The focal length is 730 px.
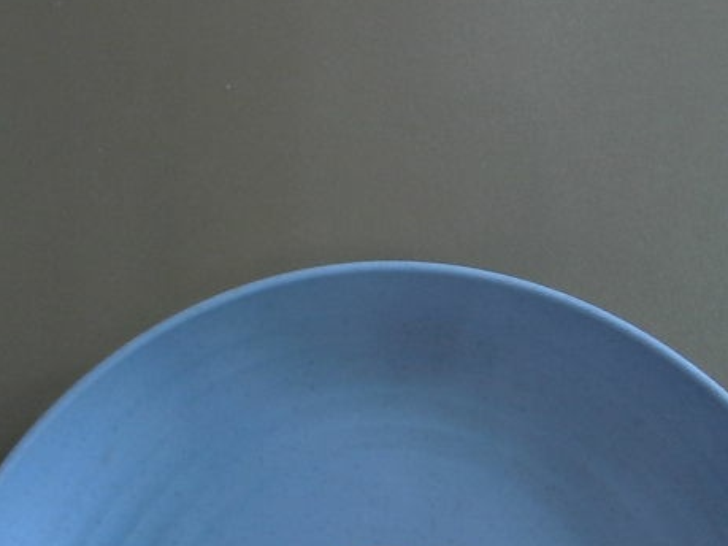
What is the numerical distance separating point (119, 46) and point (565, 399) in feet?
0.589

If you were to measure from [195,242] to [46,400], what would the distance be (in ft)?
0.209

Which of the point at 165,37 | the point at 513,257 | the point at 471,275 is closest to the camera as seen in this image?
the point at 471,275

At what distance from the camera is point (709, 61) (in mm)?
241

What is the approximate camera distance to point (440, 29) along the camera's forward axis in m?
0.244

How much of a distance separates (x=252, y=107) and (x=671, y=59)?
136 millimetres

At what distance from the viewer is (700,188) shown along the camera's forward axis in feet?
0.752

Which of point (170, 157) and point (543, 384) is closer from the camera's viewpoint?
point (543, 384)

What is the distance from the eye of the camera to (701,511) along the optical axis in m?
0.189

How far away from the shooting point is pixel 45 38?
243 mm

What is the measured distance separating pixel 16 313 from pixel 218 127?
0.085 metres

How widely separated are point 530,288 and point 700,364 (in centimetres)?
6.2

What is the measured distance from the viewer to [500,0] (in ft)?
0.811

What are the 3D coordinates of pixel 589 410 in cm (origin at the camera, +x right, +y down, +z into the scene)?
(6.0, 3.6, 19.7)

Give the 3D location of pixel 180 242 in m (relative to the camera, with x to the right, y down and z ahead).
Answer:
(-0.057, -0.010, 0.224)

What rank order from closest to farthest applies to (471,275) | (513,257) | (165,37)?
(471,275) → (513,257) → (165,37)

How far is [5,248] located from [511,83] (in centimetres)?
16.8

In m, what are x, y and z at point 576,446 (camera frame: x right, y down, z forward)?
(0.057, 0.047, 0.199)

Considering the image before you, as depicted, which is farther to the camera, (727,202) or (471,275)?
(727,202)

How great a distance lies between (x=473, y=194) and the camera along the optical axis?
0.228m

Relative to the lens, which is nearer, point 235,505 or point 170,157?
point 235,505

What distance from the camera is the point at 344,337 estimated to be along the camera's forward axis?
0.199 meters

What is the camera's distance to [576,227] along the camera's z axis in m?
0.225
